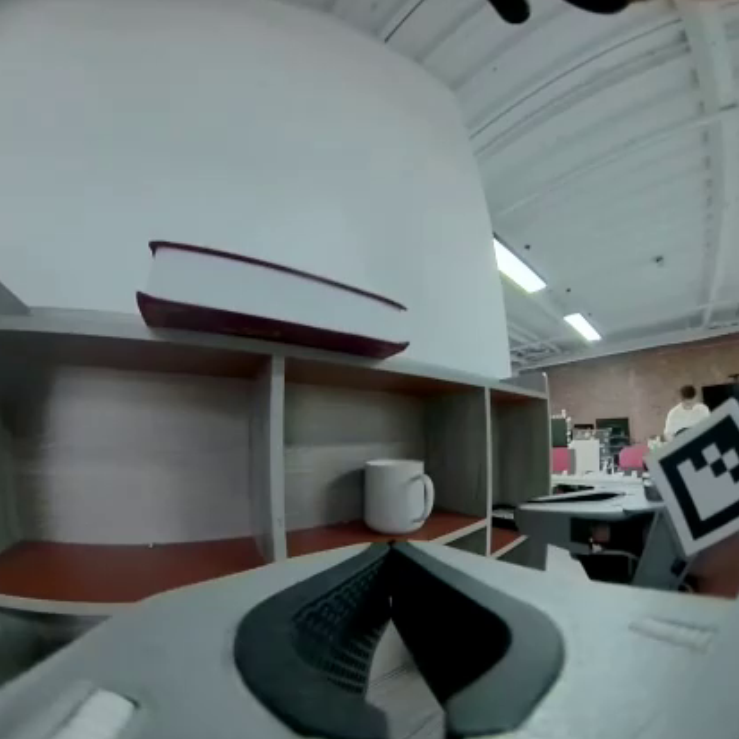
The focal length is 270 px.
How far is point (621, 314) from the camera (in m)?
3.252
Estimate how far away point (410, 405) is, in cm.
48.5
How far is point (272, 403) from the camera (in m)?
0.217
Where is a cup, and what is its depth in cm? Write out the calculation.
Location: (396, 494)
Opposite edges: (364, 497), (433, 497)
Span in pixels = 433 - 364 = 69 px
Actual span ≈ 9.2 cm
Depth = focal length × actual span / span in pixels = 270 × 9.2 / 69 = 36.0 cm
